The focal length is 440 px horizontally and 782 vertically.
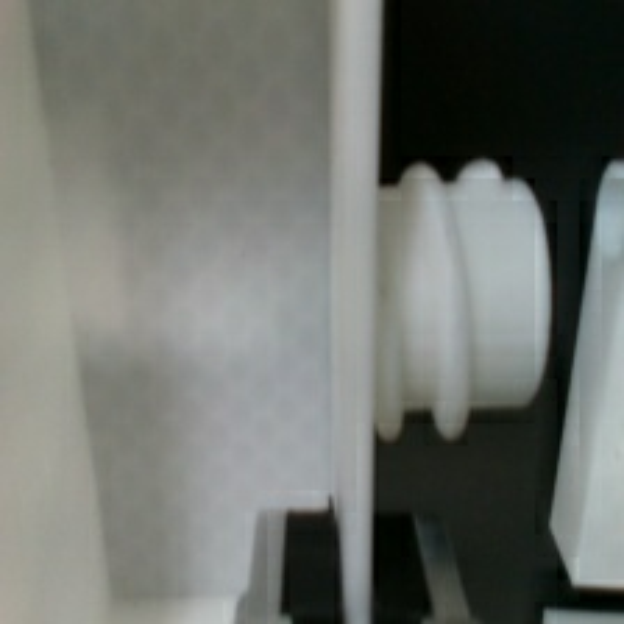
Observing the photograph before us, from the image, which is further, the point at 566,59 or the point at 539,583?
the point at 539,583

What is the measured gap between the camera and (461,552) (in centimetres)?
11.6

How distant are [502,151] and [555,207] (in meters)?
0.014

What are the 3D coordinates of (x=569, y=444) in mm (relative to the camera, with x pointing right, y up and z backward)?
(60, -18, -104)

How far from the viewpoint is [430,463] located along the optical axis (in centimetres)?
11.0

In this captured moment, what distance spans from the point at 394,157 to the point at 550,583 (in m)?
0.078

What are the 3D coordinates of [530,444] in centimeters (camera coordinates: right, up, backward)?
(5.2, -1.9, -10.8)

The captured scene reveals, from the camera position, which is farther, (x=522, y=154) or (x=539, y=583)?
(x=539, y=583)

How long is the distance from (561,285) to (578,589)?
0.050 m

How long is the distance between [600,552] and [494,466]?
0.079ft

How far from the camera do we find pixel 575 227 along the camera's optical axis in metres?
0.096

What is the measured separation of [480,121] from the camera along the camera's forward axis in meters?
0.092

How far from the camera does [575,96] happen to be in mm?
90

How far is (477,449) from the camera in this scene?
10.9 cm

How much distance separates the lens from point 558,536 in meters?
0.109

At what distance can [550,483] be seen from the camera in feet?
0.362

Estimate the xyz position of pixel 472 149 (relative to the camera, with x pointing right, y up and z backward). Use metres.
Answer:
(0.033, 0.019, -0.094)

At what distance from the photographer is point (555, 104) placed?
0.091 meters

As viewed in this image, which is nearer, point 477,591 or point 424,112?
point 424,112

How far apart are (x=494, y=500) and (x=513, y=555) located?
12mm
